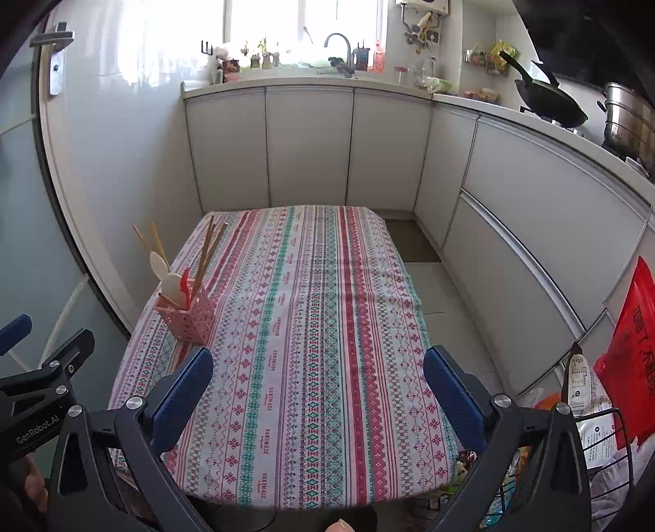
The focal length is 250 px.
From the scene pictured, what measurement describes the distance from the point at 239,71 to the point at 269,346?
1.717 meters

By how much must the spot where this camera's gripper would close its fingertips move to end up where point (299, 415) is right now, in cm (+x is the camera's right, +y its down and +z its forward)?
(-3.2, 17.6, 21.3)

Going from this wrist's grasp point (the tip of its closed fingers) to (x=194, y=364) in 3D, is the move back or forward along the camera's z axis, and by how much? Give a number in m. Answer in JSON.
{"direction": "back", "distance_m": 0.035}

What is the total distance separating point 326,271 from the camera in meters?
0.591

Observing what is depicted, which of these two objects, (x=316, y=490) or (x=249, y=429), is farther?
(x=249, y=429)

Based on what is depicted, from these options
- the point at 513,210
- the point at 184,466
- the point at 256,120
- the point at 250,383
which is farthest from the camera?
the point at 256,120

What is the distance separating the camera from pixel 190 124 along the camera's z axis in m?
0.948

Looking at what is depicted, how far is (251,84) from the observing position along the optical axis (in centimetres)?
85.2

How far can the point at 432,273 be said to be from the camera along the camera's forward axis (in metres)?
1.091

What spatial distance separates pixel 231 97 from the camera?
0.887 metres

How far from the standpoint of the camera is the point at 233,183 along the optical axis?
1193 millimetres

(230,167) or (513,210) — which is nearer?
(513,210)

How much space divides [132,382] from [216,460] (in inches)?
8.58

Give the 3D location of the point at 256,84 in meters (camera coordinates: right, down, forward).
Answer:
(-0.284, -0.859, 0.853)

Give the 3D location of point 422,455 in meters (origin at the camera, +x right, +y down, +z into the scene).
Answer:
(0.155, 0.271, 0.285)

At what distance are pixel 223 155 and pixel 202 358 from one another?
49.19 inches

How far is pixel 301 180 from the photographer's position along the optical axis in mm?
1209

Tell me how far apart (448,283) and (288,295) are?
0.828 meters

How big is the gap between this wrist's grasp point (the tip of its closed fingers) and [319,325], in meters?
0.346

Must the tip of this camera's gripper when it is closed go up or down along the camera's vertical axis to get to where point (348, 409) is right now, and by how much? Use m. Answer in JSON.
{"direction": "down", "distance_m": 0.170}

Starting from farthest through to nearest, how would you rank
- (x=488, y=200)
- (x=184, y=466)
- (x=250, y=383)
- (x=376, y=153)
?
(x=376, y=153) → (x=488, y=200) → (x=250, y=383) → (x=184, y=466)

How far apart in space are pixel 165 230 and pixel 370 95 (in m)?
1.089

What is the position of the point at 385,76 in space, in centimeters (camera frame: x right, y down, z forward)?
(43.6, -132.7, 123.6)

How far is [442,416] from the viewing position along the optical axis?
13.00 inches

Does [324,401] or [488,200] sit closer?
[324,401]

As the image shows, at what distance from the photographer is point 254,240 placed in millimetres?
677

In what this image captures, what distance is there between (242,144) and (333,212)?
2.142ft
